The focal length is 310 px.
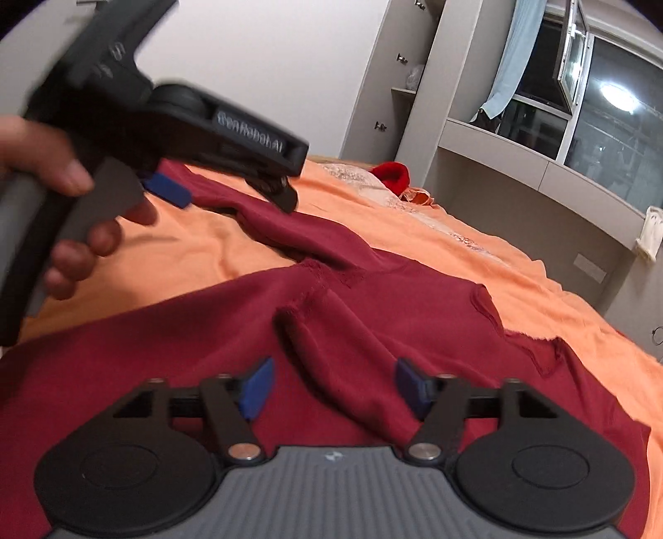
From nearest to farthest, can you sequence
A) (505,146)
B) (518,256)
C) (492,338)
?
(492,338)
(518,256)
(505,146)

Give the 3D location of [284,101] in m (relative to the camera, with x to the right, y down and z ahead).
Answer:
(-0.297, -1.071, 1.517)

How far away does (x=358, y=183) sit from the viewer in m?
0.934

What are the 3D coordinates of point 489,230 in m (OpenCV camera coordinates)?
(1.131, -0.419, 2.033)

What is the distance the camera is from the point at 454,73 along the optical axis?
1.474 metres

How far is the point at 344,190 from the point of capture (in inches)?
22.88

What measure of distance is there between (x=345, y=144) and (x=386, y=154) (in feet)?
1.403

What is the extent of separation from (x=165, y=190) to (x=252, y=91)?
5.024 feet

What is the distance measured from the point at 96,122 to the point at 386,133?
2298 mm

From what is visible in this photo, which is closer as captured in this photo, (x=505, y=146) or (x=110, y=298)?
(x=110, y=298)

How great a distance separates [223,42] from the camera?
109.1 cm

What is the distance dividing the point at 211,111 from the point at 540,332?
41.2 centimetres

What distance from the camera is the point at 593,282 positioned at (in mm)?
1521

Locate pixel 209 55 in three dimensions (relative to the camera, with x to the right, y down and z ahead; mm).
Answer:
(-630, -1151, 1097)

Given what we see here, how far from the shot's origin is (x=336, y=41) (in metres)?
1.428

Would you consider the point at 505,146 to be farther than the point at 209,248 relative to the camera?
Yes

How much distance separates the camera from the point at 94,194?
122 mm

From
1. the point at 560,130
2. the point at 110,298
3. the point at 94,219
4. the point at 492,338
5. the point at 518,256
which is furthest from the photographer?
the point at 560,130

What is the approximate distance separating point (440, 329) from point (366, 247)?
15.8 centimetres

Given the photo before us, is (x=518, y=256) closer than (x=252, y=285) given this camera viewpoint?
No

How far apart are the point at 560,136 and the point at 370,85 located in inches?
58.43

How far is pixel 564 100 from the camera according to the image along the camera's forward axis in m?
1.325

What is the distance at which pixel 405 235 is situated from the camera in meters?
0.480
